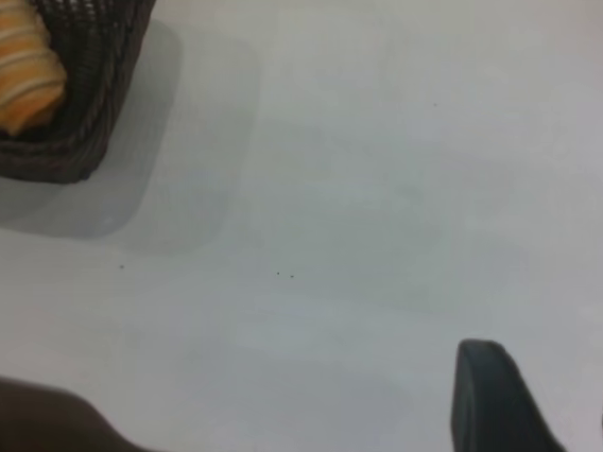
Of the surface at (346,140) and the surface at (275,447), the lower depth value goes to the surface at (275,447).
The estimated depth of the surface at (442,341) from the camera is 43.7 cm.
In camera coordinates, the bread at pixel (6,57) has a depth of 42.6 cm.
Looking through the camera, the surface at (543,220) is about 48.6 cm away.
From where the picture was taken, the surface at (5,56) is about 42.6 cm away.
